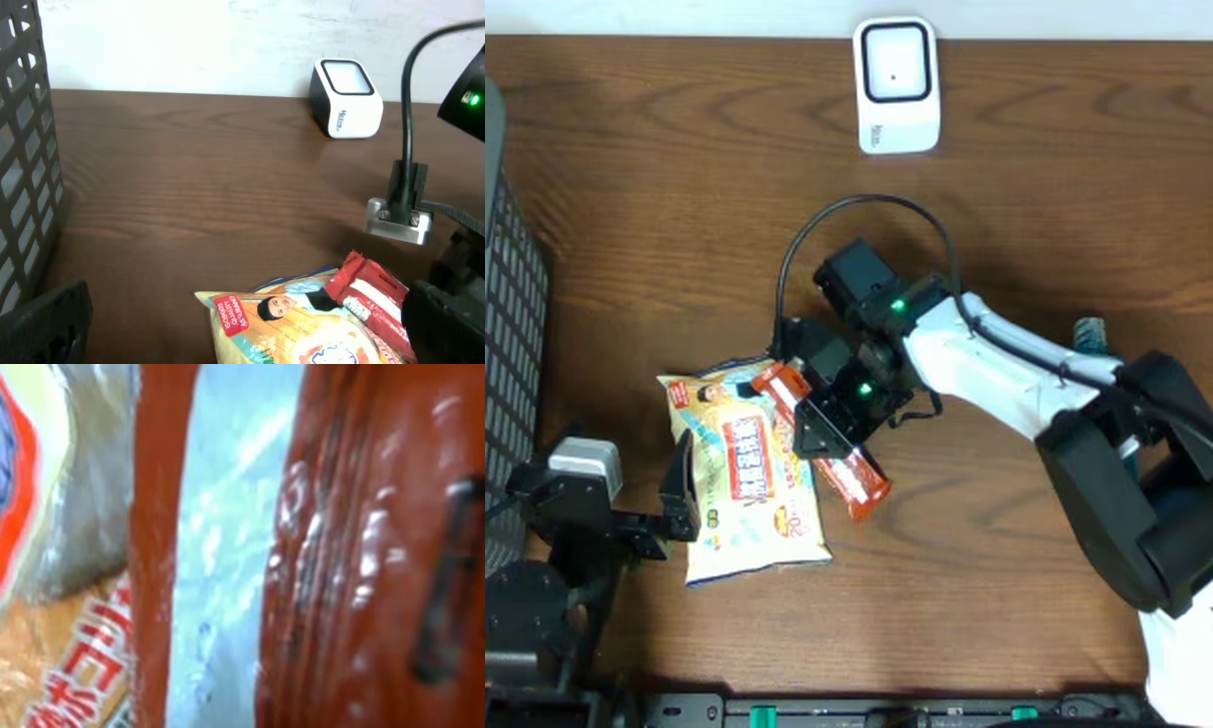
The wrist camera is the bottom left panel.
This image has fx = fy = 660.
Input: I want to know how far the spot at (x=236, y=394) is from the spot at (x=264, y=364). (in cm)
Output: approx 0.5 centimeters
Input: Depth of the spot at (x=236, y=394) from the viewer (cm)?
Output: I'd say 7.4 centimeters.
Input: Let me check the distance from the glossy red packet near (x=409, y=565) to the spot at (x=324, y=467). (in cm)
Output: They're about 1.4 centimeters apart.
Input: Not the pixel distance, the real one: how far is the spot at (x=220, y=592) from the spot at (x=24, y=483) (cm)?
Output: Close to 3.2 centimeters.
